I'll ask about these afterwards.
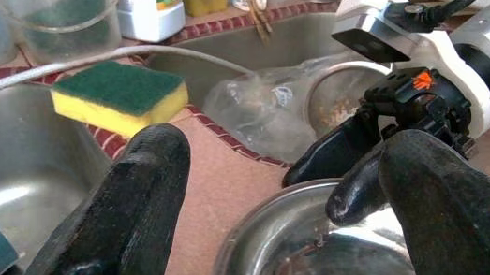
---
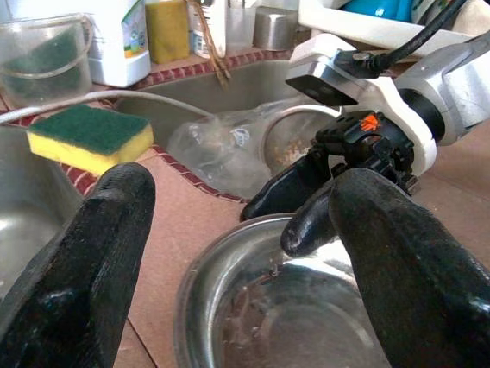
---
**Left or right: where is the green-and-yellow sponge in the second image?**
left

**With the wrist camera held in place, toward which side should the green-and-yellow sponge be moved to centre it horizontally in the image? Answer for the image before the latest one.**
right

